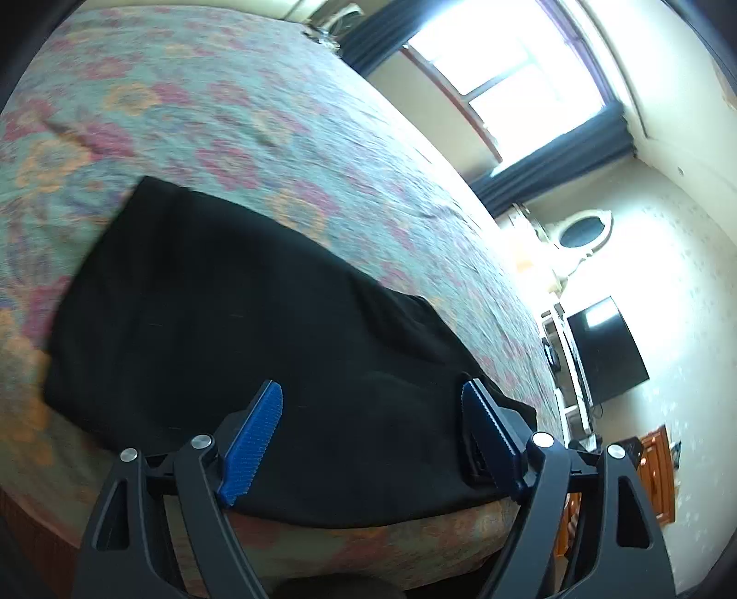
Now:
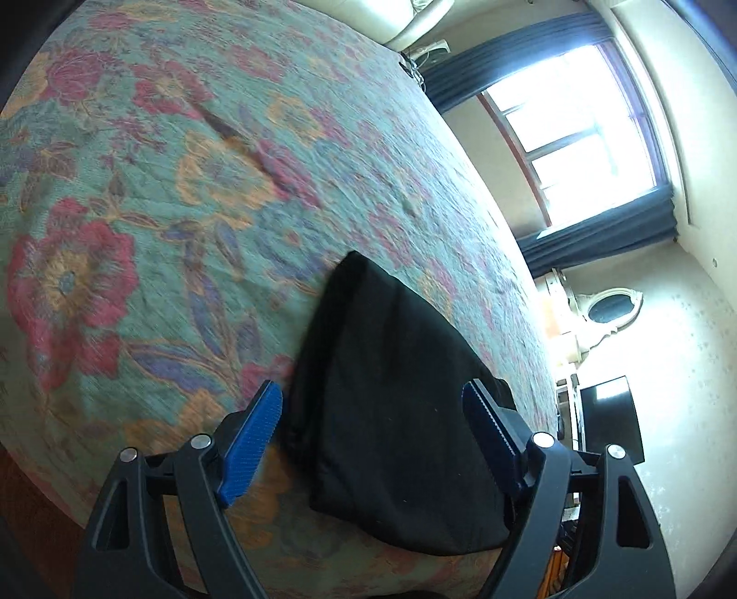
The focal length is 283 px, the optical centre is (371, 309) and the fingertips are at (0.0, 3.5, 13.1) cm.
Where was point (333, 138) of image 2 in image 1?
[170, 102]
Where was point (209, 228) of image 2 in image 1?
[28, 198]
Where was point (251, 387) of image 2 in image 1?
[36, 302]
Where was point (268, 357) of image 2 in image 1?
[53, 278]
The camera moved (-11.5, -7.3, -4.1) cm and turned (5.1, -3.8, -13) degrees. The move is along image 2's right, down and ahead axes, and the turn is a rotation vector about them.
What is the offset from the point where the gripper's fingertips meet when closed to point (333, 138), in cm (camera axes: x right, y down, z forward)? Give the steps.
Match in image 1: (170, 102)
Lens distortion: too large to triangulate
Depth by eye ~ 26.1 cm
Right of the camera ~ -4.1 cm
Down from the camera ~ -18.2 cm
From the fingertips = (right, down, depth) - fingertips = (-4.1, -18.2, 26.1) - (0.0, 3.5, 13.1) = (-4.1, -21.7, 13.0) cm
Between the fingers? no
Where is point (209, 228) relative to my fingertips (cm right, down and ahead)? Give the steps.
Match in image 1: (28, 198)
Lens distortion: too large to triangulate
Depth by eye ~ 12.4 cm
Right of the camera ~ -8.3 cm
Down from the camera ~ -4.2 cm
From the fingertips = (right, down, depth) - fingertips = (-8.3, -4.2, 12.4) - (0.0, 3.5, 13.1) = (-8.3, -7.7, -0.7) cm
Between the fingers? no
